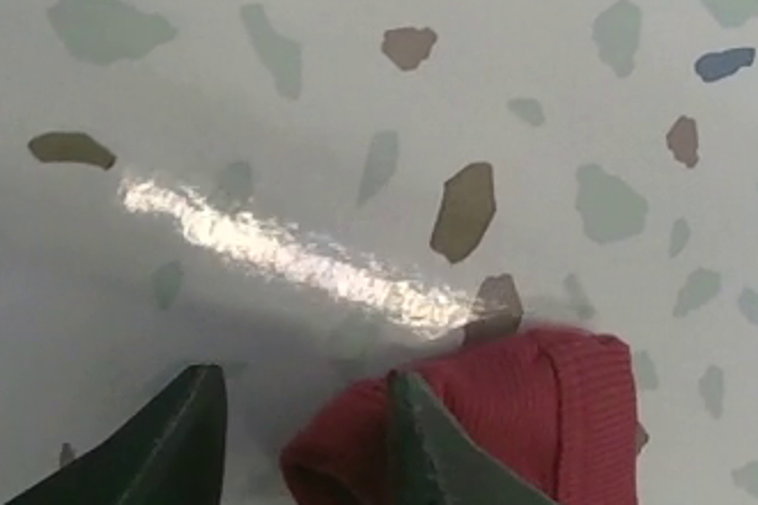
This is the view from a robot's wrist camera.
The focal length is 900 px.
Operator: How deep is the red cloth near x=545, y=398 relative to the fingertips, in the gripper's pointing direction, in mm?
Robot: That'd be 11 mm.
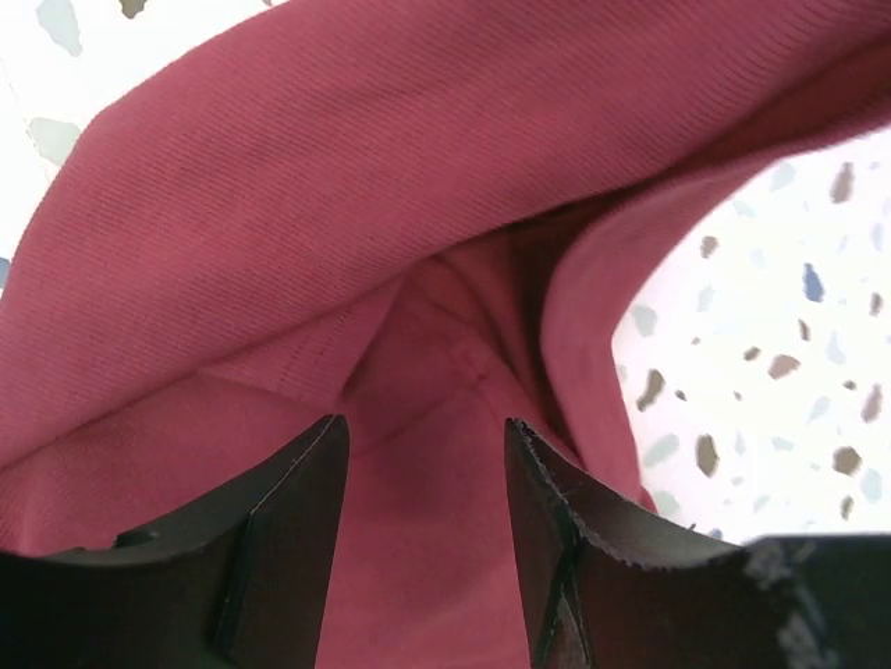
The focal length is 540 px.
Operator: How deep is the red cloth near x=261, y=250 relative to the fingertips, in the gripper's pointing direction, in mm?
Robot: That'd be 27 mm.
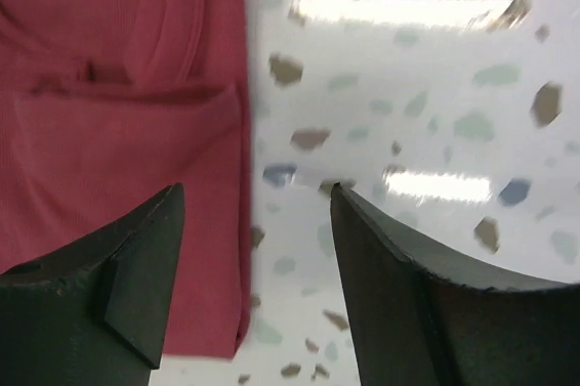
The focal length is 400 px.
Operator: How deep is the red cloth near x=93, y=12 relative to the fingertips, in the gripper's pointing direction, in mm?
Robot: That'd be 116 mm.
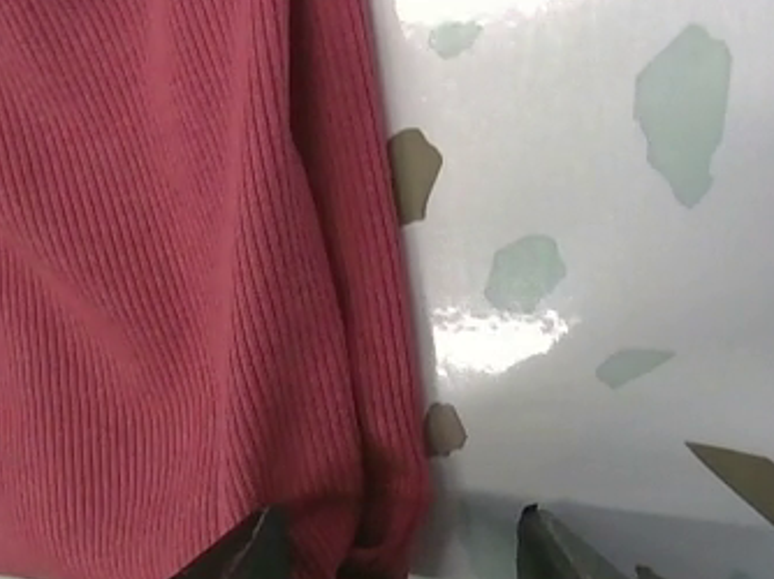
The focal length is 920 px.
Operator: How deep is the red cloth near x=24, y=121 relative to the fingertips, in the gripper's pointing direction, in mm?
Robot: That'd be 57 mm.
